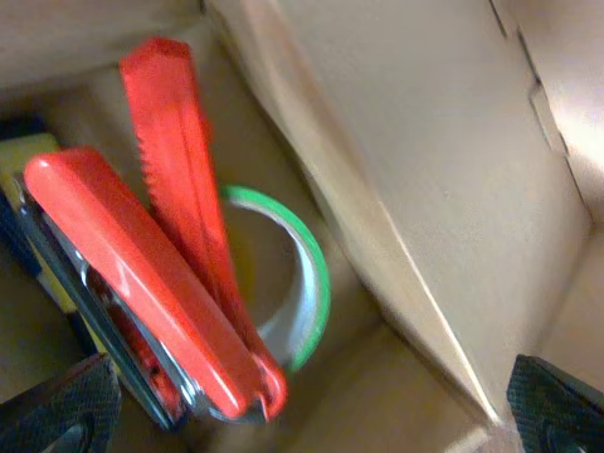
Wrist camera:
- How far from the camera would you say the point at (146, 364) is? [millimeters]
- It's roughly 161 millimeters from the lens.
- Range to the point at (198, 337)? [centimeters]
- It's about 13.5 centimeters away.
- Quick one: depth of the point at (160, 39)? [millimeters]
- About 139 millimeters.
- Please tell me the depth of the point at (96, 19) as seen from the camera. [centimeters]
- It's about 17.3 centimeters away.
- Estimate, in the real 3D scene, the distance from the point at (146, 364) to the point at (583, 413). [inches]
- I get 5.7 inches.
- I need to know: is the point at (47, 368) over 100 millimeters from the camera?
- Yes
